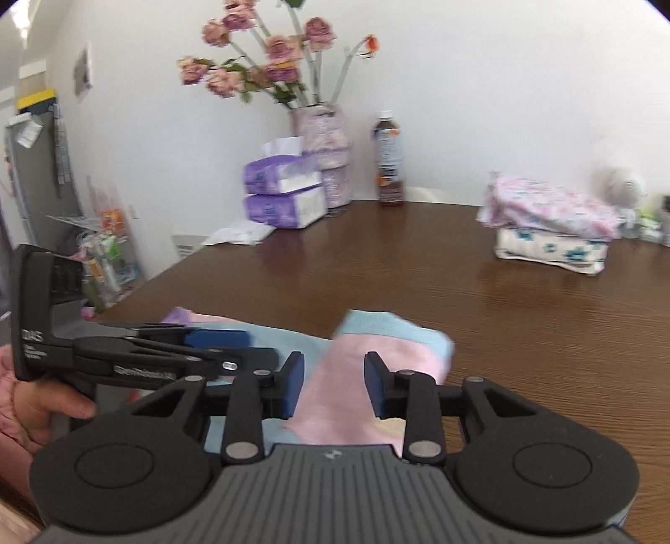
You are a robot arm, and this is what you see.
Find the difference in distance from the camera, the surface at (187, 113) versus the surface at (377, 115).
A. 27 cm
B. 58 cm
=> A
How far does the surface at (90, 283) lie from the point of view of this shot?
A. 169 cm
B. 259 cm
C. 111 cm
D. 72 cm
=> A
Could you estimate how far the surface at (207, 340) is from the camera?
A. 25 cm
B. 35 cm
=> A
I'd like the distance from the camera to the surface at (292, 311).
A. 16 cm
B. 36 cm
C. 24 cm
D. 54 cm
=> B
